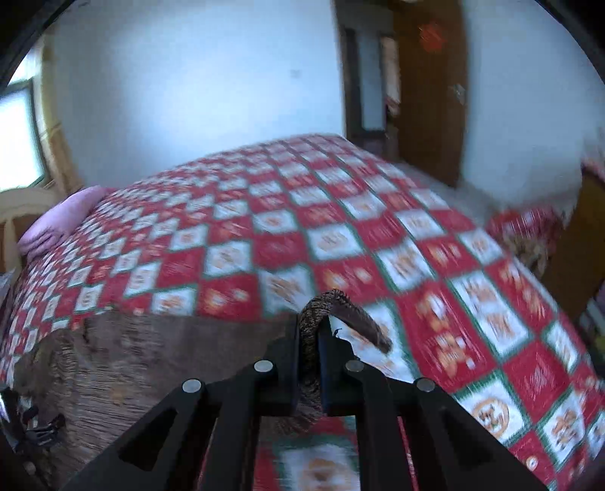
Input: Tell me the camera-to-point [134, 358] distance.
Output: roughly 23.2 cm
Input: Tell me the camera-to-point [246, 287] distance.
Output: roughly 33.2 cm
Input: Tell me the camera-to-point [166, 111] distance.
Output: roughly 138.5 cm
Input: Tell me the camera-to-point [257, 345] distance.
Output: roughly 26.1 cm
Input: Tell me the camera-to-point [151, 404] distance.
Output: roughly 18.7 cm
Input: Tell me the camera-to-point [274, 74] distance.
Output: roughly 148.2 cm
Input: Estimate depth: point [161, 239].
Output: roughly 46.4 cm
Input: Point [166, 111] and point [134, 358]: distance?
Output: roughly 201.8 cm
